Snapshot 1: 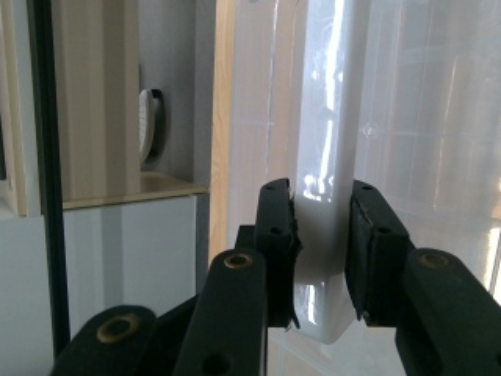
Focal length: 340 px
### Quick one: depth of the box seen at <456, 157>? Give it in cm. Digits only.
25.7

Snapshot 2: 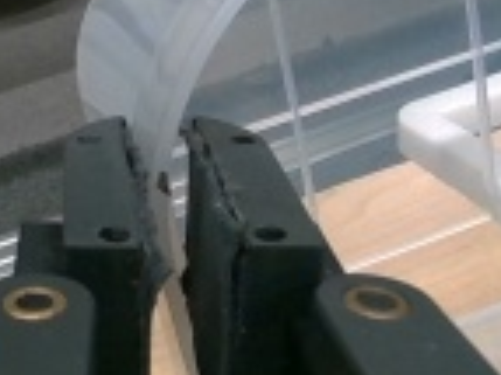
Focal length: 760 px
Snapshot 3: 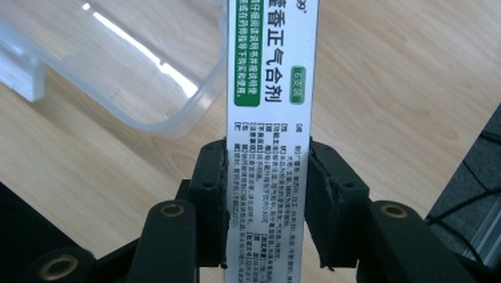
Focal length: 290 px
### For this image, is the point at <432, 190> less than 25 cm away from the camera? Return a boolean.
False

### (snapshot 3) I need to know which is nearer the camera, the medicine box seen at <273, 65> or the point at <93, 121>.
medicine box seen at <273, 65>

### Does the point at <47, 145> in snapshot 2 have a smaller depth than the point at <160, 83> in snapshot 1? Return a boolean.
True

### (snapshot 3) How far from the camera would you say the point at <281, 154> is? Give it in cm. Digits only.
9.6

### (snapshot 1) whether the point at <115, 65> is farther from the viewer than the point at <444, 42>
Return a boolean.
True

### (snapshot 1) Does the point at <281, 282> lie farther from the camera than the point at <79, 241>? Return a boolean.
False

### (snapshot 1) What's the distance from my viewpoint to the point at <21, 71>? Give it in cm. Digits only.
113.9

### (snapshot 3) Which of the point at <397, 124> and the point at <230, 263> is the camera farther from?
point at <397, 124>

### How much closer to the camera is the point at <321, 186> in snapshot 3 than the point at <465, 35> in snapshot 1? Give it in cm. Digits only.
15.9

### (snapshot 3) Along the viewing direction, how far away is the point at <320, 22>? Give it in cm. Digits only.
35.2

